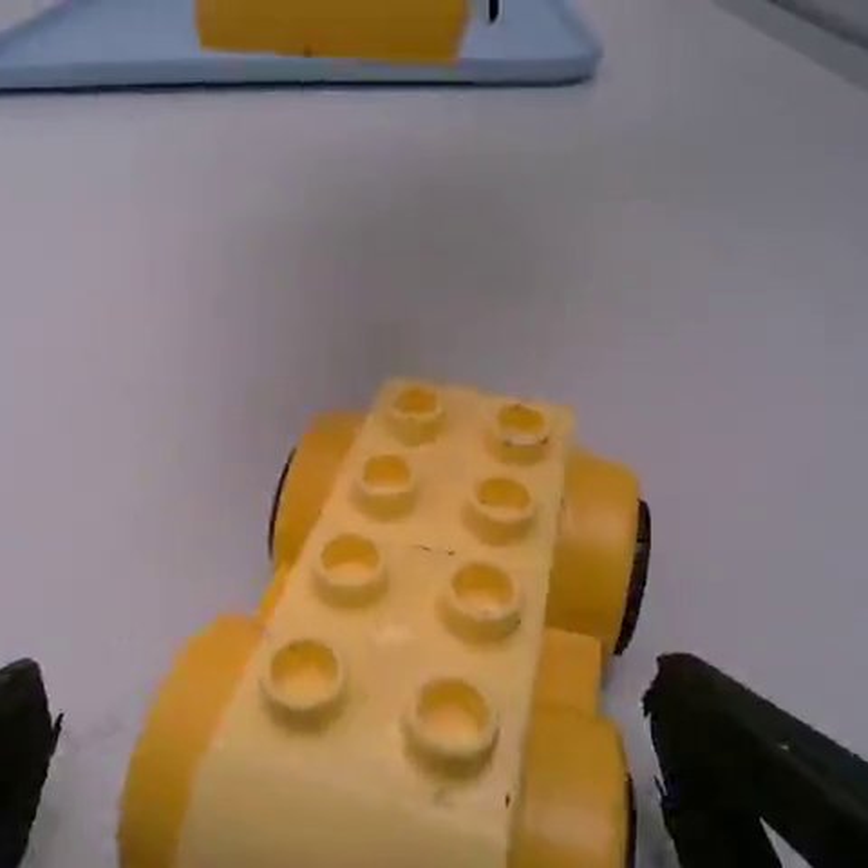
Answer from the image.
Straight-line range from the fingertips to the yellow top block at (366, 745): 2.2 cm.
